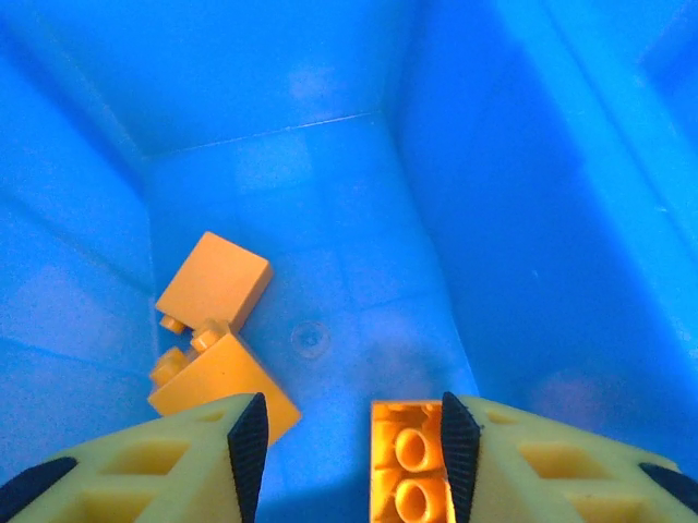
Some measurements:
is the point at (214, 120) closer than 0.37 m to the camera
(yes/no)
Yes.
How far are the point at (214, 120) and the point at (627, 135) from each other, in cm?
Roughly 16.9 cm.
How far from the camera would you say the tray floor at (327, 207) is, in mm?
204 mm from the camera.
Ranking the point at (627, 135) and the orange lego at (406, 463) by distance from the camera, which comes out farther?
The more distant is the orange lego at (406, 463).
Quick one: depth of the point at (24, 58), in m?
0.127 m from the camera.
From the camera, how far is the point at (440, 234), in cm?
About 18.0 cm.
